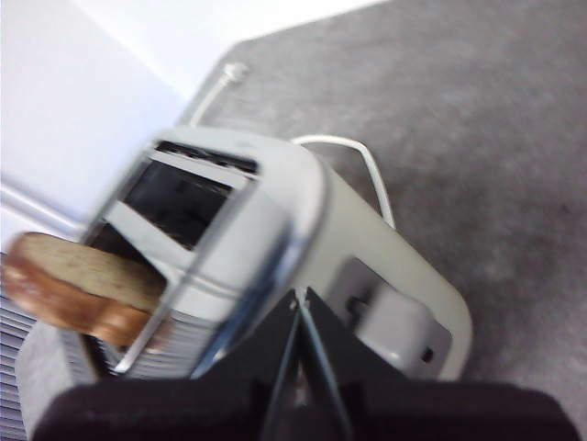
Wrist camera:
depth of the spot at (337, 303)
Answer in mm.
165 millimeters from the camera.
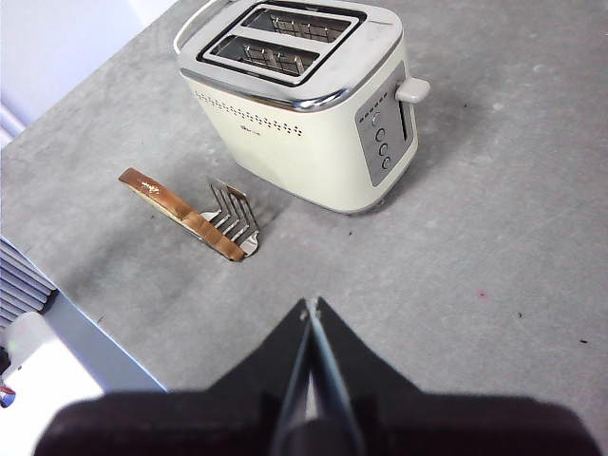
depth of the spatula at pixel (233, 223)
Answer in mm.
558 millimeters from the camera.
